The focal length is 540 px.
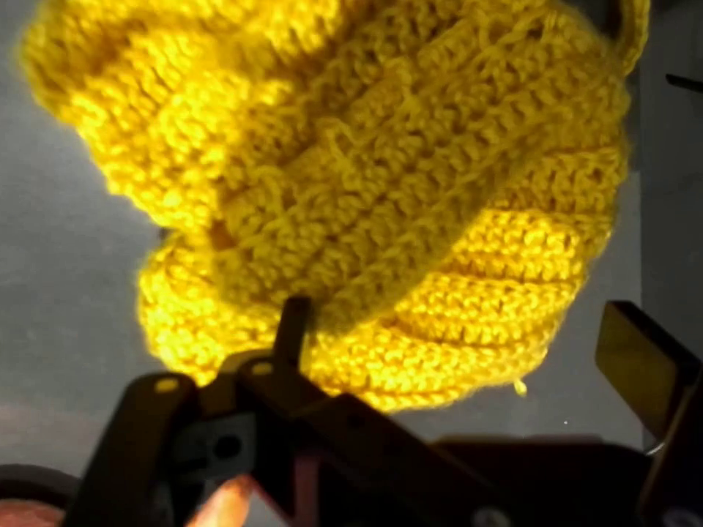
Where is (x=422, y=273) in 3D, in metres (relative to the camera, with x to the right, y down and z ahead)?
(0.022, 0.003, 0.166)

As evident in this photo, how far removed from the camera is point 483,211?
0.173 m

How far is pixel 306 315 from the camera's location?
142 millimetres

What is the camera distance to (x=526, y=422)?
11.06 inches

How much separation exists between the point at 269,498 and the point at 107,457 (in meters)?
0.036

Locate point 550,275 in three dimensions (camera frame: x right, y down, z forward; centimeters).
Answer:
(6.6, 0.4, 17.8)

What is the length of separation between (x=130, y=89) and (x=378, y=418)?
120mm

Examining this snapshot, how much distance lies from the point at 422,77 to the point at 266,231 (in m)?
0.064

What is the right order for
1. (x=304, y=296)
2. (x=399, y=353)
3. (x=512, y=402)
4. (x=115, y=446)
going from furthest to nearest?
(x=512, y=402)
(x=399, y=353)
(x=304, y=296)
(x=115, y=446)

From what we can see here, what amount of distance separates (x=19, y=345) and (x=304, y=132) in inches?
6.12

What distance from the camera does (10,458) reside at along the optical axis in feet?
0.818

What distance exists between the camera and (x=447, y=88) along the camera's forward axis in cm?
15.6

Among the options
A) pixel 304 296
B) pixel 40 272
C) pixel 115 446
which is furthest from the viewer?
pixel 40 272

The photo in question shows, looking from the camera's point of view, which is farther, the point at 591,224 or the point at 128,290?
the point at 128,290

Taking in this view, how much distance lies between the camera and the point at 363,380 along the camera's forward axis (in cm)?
18.4

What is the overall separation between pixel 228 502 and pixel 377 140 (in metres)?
0.191

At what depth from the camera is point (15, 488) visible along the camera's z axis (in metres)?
0.257

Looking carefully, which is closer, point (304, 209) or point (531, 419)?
point (304, 209)

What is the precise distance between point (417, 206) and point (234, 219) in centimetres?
5.4

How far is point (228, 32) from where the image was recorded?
0.158m

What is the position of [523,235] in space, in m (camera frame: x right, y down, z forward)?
(0.056, -0.009, 0.174)

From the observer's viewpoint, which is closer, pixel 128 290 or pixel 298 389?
pixel 298 389

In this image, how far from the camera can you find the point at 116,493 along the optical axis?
0.265 ft
